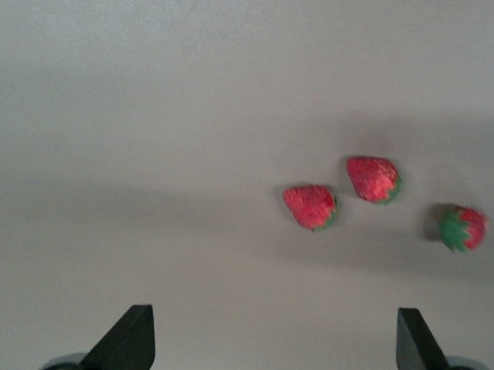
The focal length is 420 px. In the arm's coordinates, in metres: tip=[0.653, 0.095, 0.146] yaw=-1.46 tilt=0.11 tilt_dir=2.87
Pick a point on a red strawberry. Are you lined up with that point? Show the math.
Red strawberry: pixel (375, 180)
Going straight down, the gripper lands at: (296, 214)
Offset right in the image ~ 0.053 m
Offset up in the image ~ 0.024 m
Image right, in the arm's axes = (cos(yaw), sin(yaw)) = (cos(-1.46), sin(-1.46)) = (0.111, -0.994)
Image up, in the arm's axes = (-sin(yaw), cos(yaw)) = (0.994, 0.111)
Move = offset right * image right + offset up * image up = 0.053 * (0.111, -0.994) + 0.024 * (0.994, 0.111) = (0.030, -0.050) m
Target = tip + move = (0.653, 0.095) + (0.030, -0.050) = (0.683, 0.045) m
Length of the move = sqrt(0.030**2 + (-0.050)**2) = 0.058 m
Lined up (within 0.02 m)? 0.058 >= 0.02, so no
